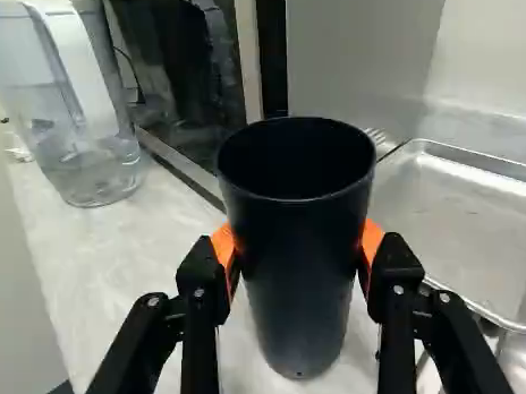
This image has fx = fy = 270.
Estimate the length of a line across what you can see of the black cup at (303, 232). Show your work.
True span: about 16.5 cm
Opposite edges: (291, 118), (320, 375)
Span in the image = sqrt((320 - 291)^2 + (375 - 118)^2) = 259 px
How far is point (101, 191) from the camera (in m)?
0.381
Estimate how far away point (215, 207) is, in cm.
38.6
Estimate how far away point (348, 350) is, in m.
0.221
